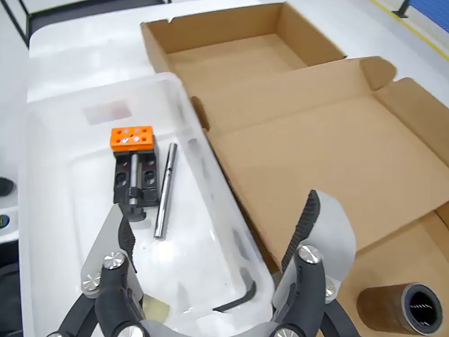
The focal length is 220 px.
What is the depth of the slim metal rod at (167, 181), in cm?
33.0
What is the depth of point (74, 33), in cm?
45.9
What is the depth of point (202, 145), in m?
0.237
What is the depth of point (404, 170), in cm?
27.8
